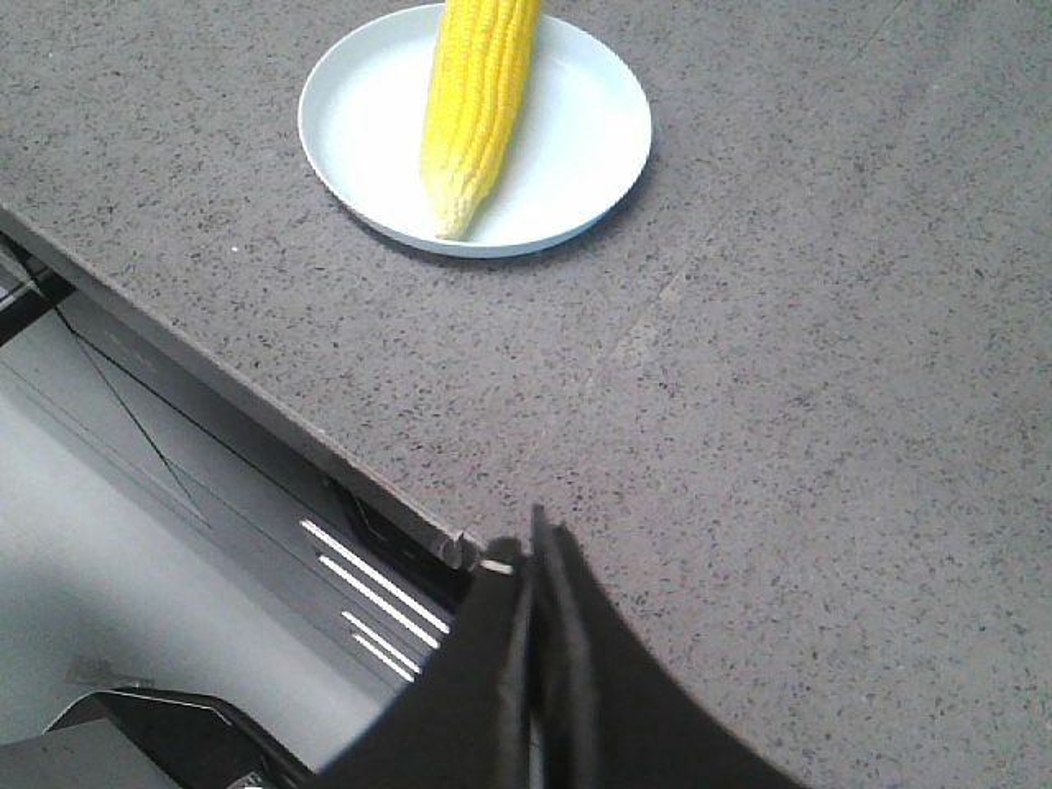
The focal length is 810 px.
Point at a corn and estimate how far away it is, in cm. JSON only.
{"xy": [480, 66], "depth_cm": 39.9}
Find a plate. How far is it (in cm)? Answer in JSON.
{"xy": [579, 148], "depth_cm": 44.2}
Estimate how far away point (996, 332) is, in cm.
39.9
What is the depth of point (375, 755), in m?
0.07
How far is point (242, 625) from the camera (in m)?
1.13
